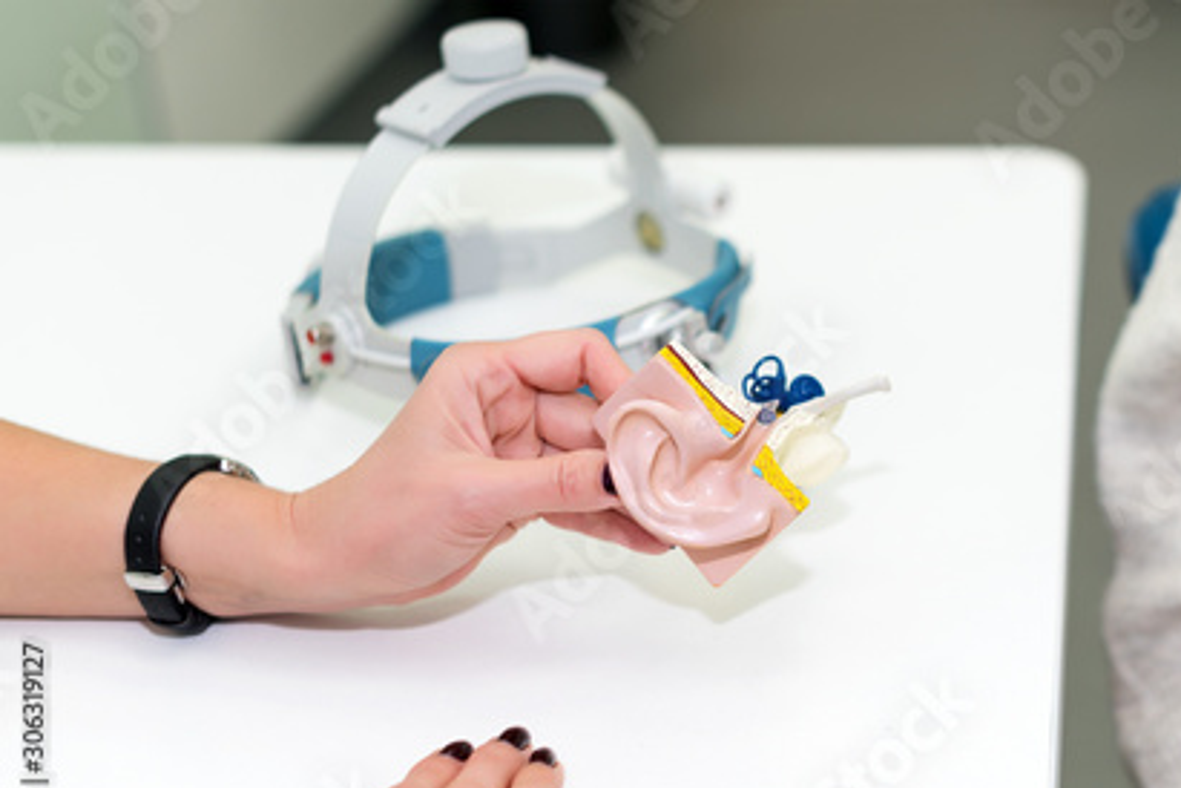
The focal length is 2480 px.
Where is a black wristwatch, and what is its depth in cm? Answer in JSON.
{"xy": [147, 542], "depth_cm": 91.8}
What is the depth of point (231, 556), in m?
0.92
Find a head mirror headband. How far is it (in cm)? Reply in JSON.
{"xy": [481, 251], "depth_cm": 111.0}
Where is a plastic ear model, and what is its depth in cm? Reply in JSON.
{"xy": [716, 458], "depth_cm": 87.9}
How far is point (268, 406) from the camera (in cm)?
104.0
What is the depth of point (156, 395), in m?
1.05
